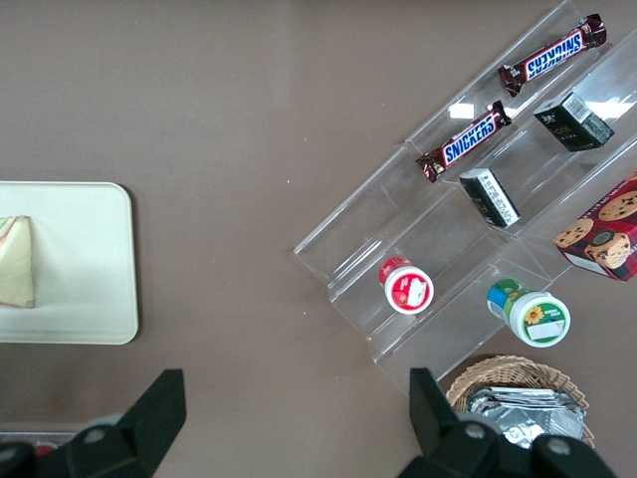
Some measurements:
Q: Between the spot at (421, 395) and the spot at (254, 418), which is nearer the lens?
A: spot at (421, 395)
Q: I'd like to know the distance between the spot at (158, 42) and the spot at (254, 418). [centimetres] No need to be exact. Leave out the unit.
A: 59
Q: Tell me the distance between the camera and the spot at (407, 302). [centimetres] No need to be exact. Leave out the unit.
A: 41
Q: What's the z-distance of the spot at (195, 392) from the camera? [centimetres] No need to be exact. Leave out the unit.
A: 65
